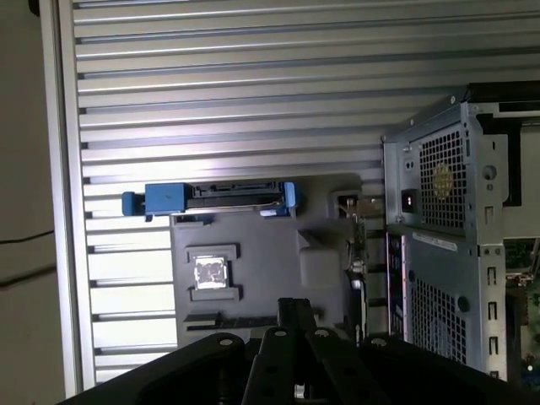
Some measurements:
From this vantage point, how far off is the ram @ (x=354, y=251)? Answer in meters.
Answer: 0.307 meters
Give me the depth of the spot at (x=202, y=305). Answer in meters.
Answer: 0.370 meters
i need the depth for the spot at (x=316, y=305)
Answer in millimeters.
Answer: 372 millimeters
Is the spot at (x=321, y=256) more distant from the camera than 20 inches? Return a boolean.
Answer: False
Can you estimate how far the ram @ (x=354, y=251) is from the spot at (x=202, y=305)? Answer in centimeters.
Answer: 17.9 centimeters
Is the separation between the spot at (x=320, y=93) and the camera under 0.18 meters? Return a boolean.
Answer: False
